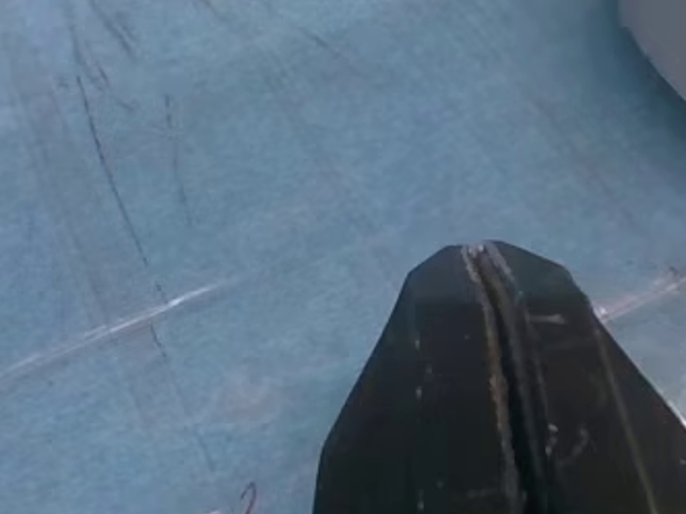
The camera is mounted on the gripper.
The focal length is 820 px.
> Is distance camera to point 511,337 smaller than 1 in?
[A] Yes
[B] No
B
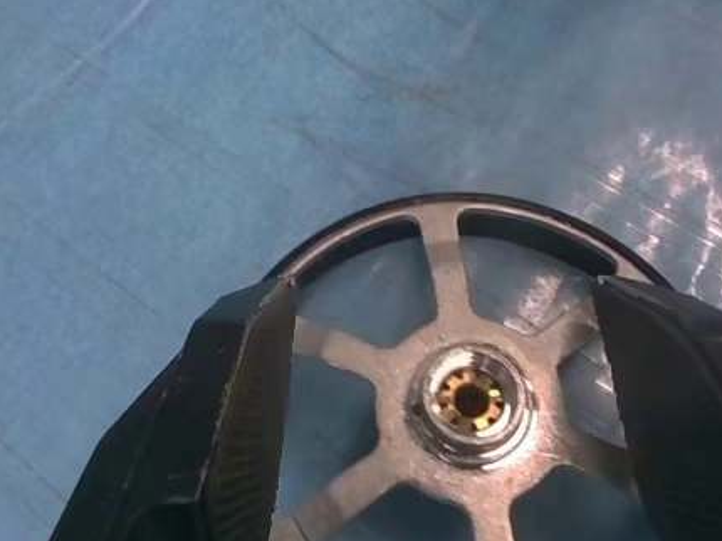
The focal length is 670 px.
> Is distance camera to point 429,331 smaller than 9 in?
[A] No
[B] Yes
B
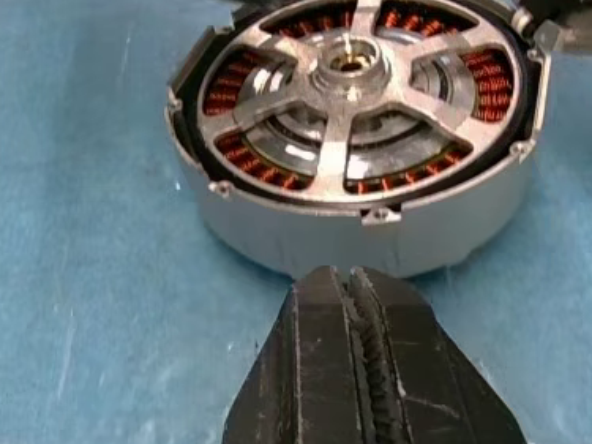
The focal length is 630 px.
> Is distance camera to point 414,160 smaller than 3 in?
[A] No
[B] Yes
A
